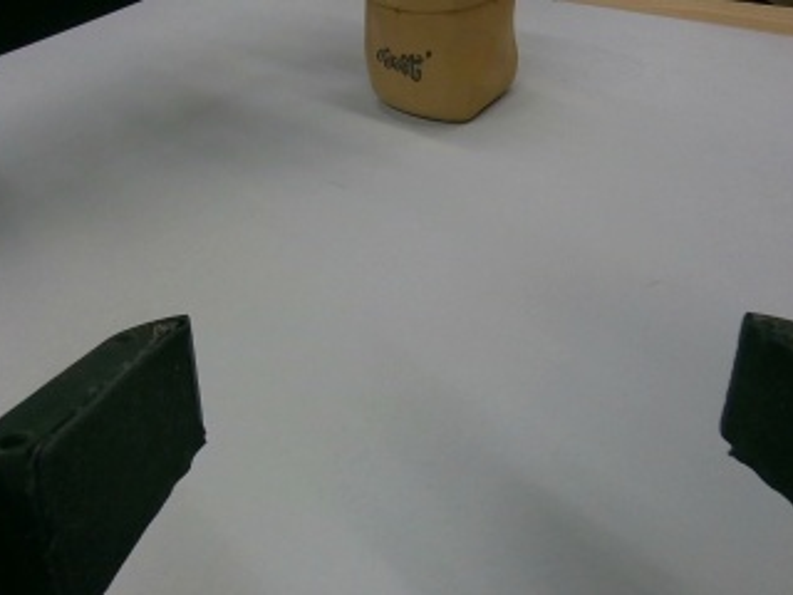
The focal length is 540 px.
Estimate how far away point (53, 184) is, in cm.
31.1
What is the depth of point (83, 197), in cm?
29.7
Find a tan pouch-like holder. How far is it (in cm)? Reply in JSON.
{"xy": [439, 43], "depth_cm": 26.2}
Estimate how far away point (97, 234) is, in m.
0.269
